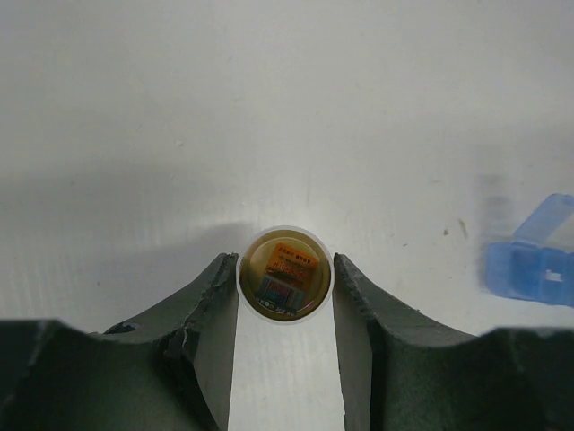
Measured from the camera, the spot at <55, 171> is 6.7 inches away.
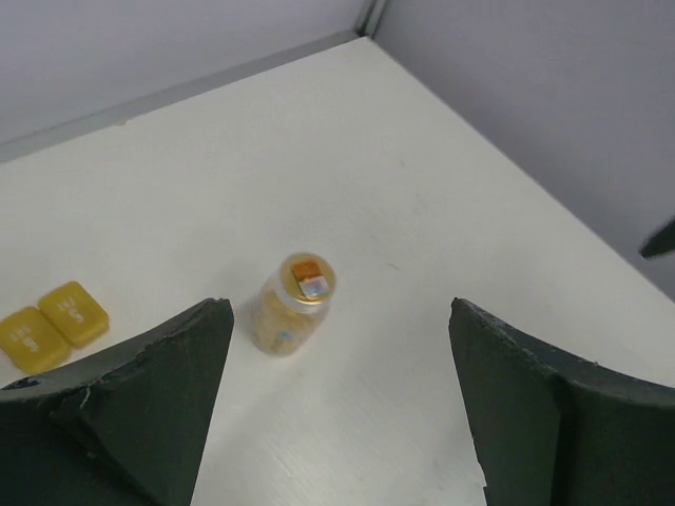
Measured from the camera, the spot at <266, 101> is 18.8 inches away.
